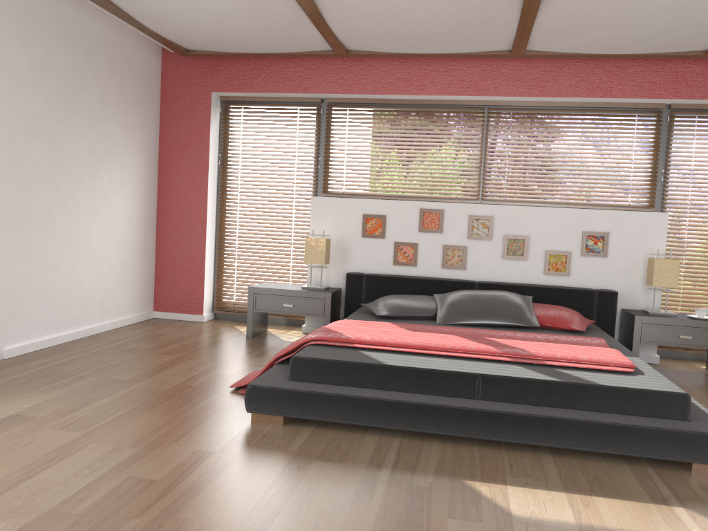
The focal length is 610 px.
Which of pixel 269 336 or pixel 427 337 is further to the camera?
pixel 269 336

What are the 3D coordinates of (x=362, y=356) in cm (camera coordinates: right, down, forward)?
(4, 46, 312)

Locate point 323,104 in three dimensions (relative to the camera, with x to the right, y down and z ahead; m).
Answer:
(-0.28, -1.47, 5.58)

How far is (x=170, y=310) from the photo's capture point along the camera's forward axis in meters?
5.75

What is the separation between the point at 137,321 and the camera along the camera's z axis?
17.9 ft

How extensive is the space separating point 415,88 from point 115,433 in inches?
146

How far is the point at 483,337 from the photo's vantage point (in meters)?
3.58

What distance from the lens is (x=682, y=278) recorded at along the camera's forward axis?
510 cm

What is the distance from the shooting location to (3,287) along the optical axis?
3873 mm

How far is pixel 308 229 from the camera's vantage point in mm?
5635

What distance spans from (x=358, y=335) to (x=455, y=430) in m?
0.85

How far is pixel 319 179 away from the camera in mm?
5627

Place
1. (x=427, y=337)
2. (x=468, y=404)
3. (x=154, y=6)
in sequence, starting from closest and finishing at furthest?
(x=468, y=404), (x=427, y=337), (x=154, y=6)

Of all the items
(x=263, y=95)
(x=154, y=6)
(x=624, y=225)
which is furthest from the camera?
(x=263, y=95)

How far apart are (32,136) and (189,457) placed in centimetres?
268

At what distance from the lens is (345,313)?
5148 millimetres

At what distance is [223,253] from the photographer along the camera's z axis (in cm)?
581

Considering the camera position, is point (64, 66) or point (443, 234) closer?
point (64, 66)

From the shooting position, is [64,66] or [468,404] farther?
[64,66]

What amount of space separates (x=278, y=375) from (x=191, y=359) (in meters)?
1.27

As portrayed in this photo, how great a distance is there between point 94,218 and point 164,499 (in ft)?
10.5

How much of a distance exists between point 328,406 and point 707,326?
308 centimetres

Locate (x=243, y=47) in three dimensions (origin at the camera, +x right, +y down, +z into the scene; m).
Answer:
(-0.88, -1.74, 4.90)
